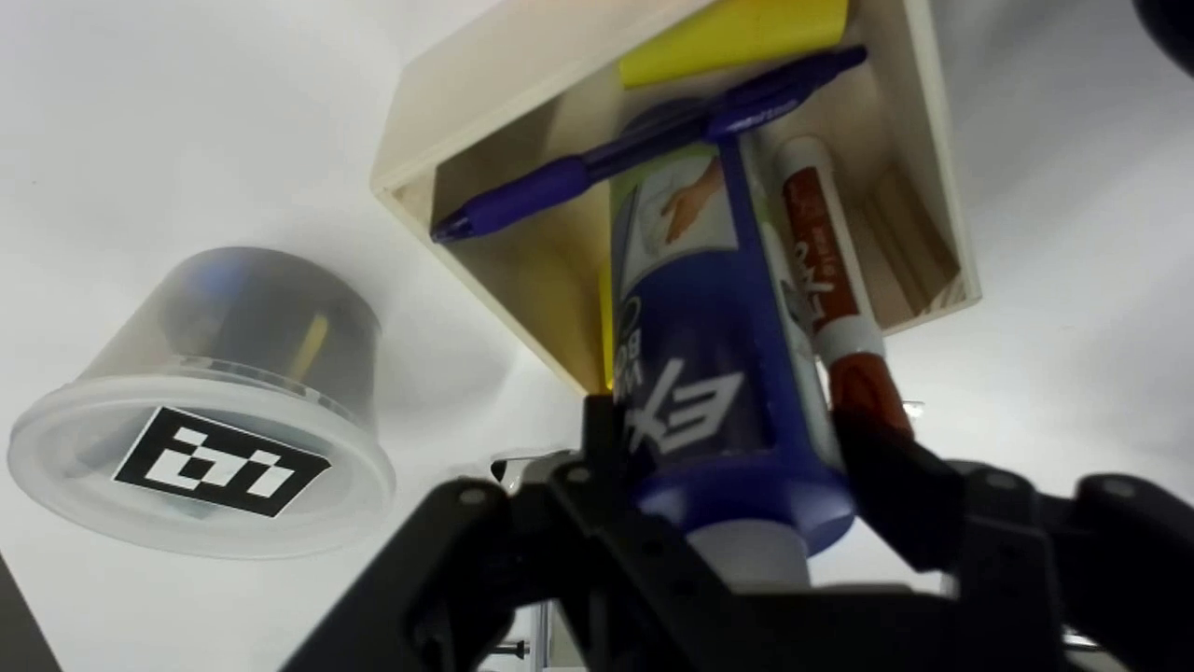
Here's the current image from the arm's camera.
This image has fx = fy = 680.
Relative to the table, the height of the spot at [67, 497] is 0.074 m.
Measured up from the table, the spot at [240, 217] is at 0.000 m.
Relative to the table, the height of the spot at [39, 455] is 0.075 m.
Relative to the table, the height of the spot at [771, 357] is 0.111 m.
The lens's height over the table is 0.205 m.
